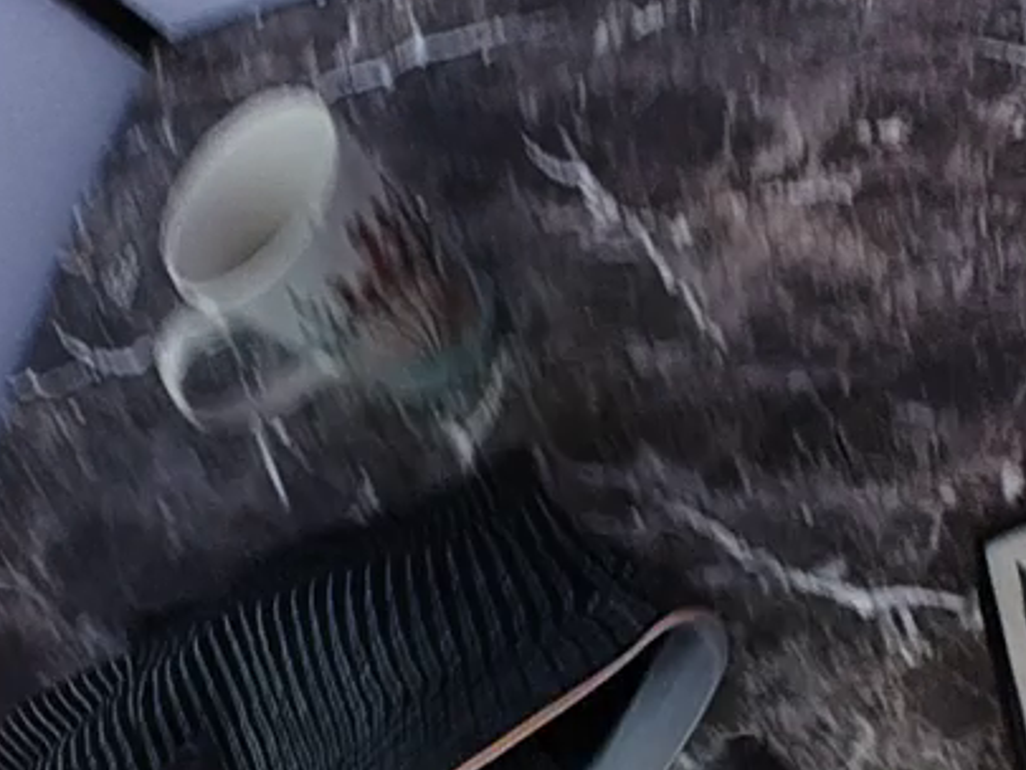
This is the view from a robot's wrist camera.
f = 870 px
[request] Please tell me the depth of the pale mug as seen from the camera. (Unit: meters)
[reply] 0.304
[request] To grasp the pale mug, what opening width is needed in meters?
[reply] 0.118
